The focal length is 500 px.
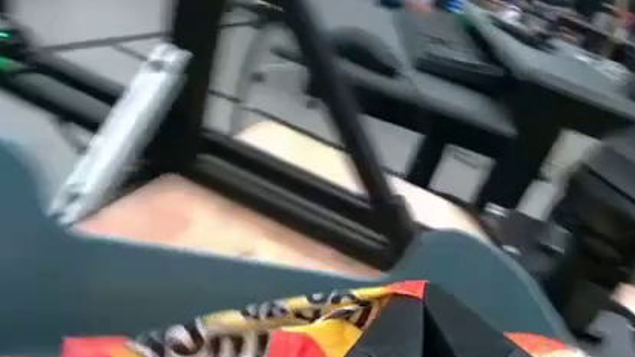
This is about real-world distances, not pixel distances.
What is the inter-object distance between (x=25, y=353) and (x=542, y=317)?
25.6 cm

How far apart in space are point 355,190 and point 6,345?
12.65 inches

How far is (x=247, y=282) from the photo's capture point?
0.863 feet

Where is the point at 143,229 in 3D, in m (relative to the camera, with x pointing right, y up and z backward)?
(-0.123, -0.037, -0.370)

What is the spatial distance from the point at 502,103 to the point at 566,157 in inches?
5.32

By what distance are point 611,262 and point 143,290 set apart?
0.328 m

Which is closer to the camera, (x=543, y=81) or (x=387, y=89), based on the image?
(x=543, y=81)

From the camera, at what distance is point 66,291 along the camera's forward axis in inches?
9.74

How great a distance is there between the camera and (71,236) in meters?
0.240

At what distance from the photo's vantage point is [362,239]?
1.372 ft

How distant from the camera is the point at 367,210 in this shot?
44.4cm

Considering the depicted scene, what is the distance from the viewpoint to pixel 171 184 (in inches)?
16.83

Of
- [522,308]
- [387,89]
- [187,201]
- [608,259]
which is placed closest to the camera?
[522,308]

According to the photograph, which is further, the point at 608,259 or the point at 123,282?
the point at 608,259

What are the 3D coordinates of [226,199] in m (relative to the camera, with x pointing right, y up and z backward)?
(-0.076, -0.019, -0.434)

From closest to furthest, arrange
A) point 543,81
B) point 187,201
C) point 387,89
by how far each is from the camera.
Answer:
1. point 187,201
2. point 543,81
3. point 387,89

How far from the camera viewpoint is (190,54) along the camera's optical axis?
39.8cm

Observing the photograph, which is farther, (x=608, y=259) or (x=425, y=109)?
(x=425, y=109)

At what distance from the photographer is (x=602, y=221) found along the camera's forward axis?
35.1cm

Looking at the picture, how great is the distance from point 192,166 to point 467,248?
0.836 feet

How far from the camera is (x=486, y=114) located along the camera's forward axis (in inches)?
27.15

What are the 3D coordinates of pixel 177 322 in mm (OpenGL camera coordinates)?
(-72, -75, -263)

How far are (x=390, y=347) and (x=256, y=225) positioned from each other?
13.68 inches
